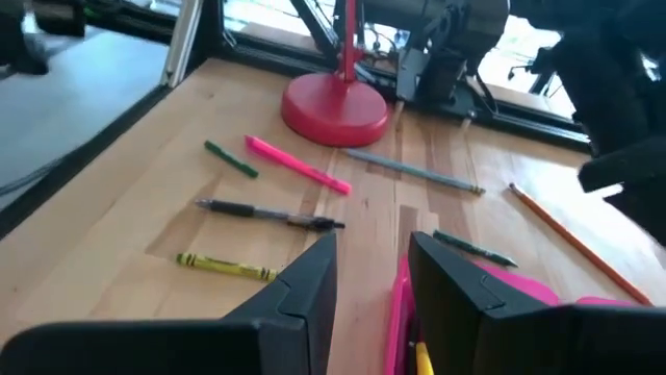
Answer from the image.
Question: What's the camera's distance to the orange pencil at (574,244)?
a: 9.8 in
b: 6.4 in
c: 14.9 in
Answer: c

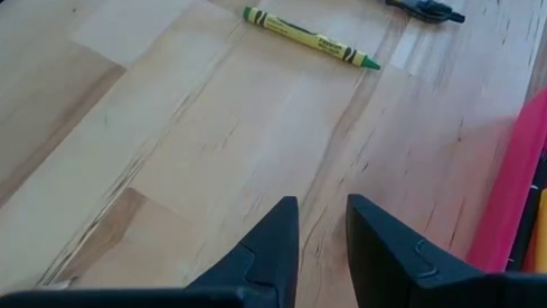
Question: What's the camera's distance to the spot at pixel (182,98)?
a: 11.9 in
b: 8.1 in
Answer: b

